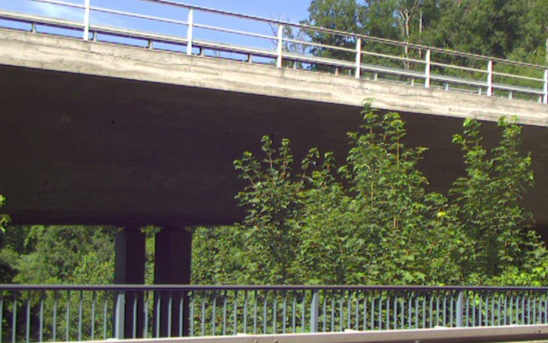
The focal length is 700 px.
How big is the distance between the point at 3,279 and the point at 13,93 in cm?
1157

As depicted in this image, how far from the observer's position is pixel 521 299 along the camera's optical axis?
39.0ft

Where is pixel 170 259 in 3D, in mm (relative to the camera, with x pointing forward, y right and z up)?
(43530, -6561, -5316)

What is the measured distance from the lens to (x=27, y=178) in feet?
59.1

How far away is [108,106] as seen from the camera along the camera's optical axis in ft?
60.1

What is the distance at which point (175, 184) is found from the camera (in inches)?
802

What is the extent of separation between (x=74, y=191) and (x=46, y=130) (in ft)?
6.09

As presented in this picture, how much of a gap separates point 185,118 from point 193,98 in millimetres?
1763

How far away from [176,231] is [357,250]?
34206mm

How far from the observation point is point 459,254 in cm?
1230

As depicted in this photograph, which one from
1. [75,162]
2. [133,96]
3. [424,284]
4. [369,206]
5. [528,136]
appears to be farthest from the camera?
[528,136]

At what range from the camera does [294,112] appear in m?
20.1

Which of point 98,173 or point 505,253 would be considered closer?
point 505,253

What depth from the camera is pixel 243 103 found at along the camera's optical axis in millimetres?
18751

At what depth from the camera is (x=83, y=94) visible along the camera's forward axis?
17.1 m

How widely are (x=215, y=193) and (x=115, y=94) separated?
5133mm

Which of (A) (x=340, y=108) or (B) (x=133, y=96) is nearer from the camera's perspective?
(B) (x=133, y=96)

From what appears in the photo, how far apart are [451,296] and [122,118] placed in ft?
35.4

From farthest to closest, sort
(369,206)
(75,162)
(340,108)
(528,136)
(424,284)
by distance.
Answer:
(528,136) → (340,108) → (75,162) → (369,206) → (424,284)

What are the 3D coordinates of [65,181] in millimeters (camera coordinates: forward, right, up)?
(18584, -5619, -233)

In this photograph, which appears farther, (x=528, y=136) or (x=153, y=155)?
(x=528, y=136)

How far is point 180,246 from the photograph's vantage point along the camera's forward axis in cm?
4396

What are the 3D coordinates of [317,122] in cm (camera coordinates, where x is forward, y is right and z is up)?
(2145, 125, 136)
